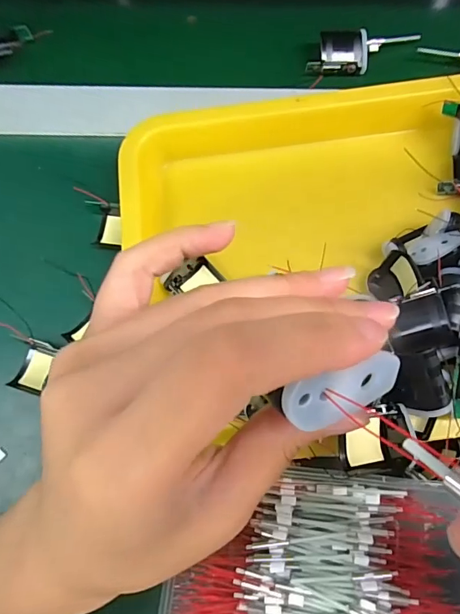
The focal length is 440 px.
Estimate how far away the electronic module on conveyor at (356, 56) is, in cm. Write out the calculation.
Opposite edges: (319, 45), (421, 38)
Actual size ≈ 8.8 cm
Size in the image = √((421 − 319)² + (45 − 38)²) = 102 px
Distance = focal length × actual size ÷ size in the image = 440 × 8.8 ÷ 102 = 38.0 cm
